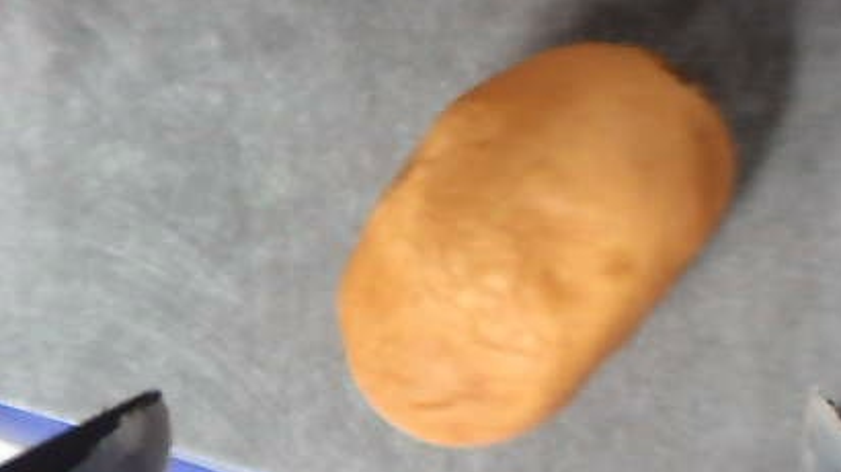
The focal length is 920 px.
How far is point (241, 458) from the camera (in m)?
0.293
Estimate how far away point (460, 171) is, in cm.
16.7
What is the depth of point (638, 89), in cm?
16.4
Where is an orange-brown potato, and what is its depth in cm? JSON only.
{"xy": [546, 210], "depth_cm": 16.1}
